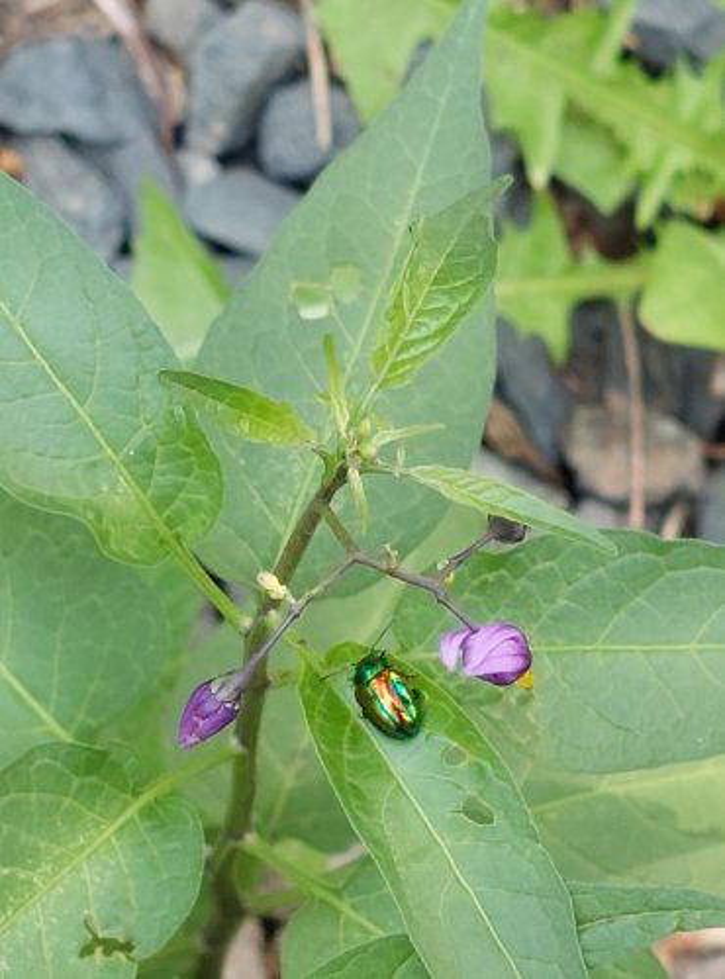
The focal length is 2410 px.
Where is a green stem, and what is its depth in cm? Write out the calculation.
Location: (206, 584)
Opposite edges: (171, 539), (241, 629)
Apparent size = sqrt((241 - 171)^2 + (629 - 539)^2) = 114 px
True size: about 1.3 cm
Depth = focal length * true size / apparent size = 2410 * 1.3 / 114 = 27.5 cm
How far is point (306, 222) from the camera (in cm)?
28.9
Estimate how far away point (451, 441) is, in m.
0.287
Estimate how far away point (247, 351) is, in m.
0.287
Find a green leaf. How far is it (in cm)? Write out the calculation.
Location: (504, 502)
Opposite edges: (388, 470), (612, 545)
Apparent size = sqrt((612 - 388)^2 + (545 - 470)^2) = 236 px
True size: about 2.3 cm
Depth = focal length * true size / apparent size = 2410 * 2.3 / 236 = 23.5 cm
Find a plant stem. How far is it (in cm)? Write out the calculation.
Location: (406, 572)
Opposite edges: (326, 519), (475, 625)
Apparent size = sqrt((475 - 326)^2 + (625 - 519)^2) = 183 px
True size: about 1.9 cm
Depth = focal length * true size / apparent size = 2410 * 1.9 / 183 = 25.0 cm
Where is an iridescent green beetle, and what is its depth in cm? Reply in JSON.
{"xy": [386, 698], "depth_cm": 25.6}
